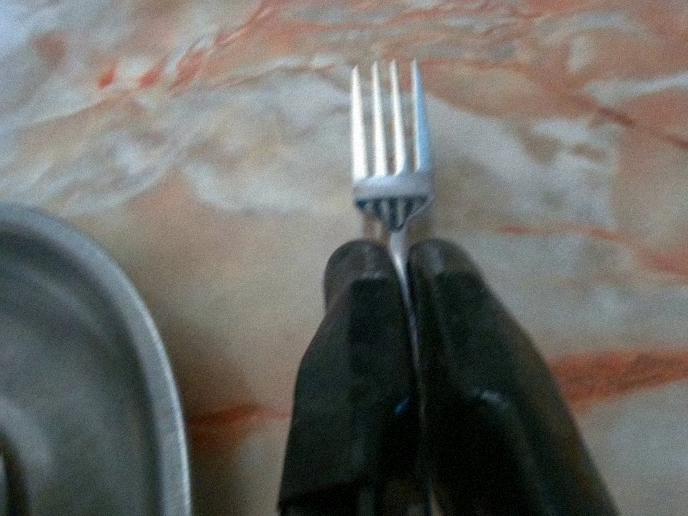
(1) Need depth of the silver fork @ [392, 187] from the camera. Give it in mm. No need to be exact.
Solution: 130 mm
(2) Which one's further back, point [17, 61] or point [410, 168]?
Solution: point [17, 61]
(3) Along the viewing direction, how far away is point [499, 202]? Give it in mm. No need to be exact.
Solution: 132 mm
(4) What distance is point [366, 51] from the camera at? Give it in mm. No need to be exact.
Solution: 180 mm
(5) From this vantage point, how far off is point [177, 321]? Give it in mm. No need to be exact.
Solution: 130 mm
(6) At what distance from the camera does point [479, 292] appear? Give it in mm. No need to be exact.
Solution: 72 mm
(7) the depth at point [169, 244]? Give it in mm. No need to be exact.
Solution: 146 mm
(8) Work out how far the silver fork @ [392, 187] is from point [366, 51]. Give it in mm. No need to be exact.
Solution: 82 mm
